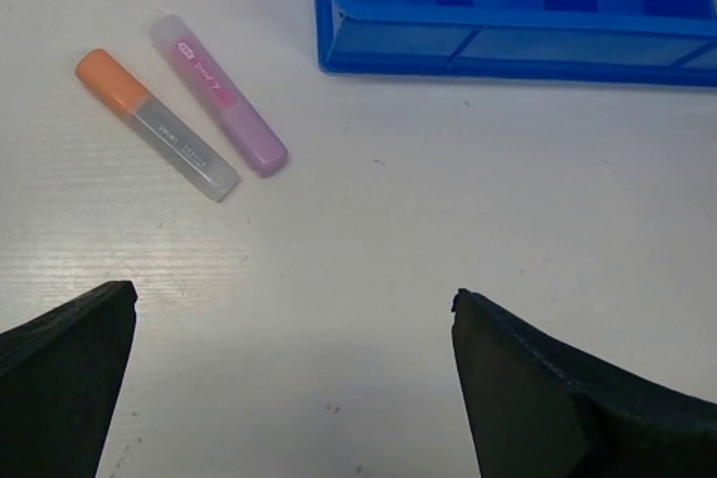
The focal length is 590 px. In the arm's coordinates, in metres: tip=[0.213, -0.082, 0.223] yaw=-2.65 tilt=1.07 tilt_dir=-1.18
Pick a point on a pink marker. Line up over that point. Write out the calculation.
Pink marker: at (259, 145)
Going straight down, the gripper lands at: (242, 322)
Error right in the picture: about 0.005 m
Error up in the picture: about 0.107 m
Picture right, in the arm's axes = (cos(yaw), sin(yaw)) = (cos(-2.65), sin(-2.65)) = (-0.882, -0.472)
Picture up, in the arm's axes = (-sin(yaw), cos(yaw)) = (0.472, -0.882)
Move = error right * picture right + error up * picture up = 0.005 * (-0.882, -0.472) + 0.107 * (0.472, -0.882) = (0.046, -0.097) m
Goal = tip + move = (0.213, -0.082) + (0.046, -0.097) = (0.259, -0.179) m
Length of the move = sqrt(0.046^2 + (-0.097)^2) = 0.107 m
Lined up before the move (within 0.02 m)? 0.107 >= 0.02, so no
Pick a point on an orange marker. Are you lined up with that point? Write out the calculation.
Orange marker: at (99, 72)
Going straight down, the gripper lands at: (242, 322)
Error right in the picture: about -0.091 m
Error up in the picture: about 0.146 m
Picture right, in the arm's axes = (cos(yaw), sin(yaw)) = (cos(-2.65), sin(-2.65)) = (-0.882, -0.472)
Picture up, in the arm's axes = (-sin(yaw), cos(yaw)) = (0.472, -0.882)
Move = error right * picture right + error up * picture up = -0.091 * (-0.882, -0.472) + 0.146 * (0.472, -0.882) = (0.149, -0.086) m
Goal = tip + move = (0.213, -0.082) + (0.149, -0.086) = (0.362, -0.168) m
Length of the move = sqrt(0.149^2 + (-0.086)^2) = 0.172 m
Lined up (within 0.02 m)? 0.172 >= 0.02, so no
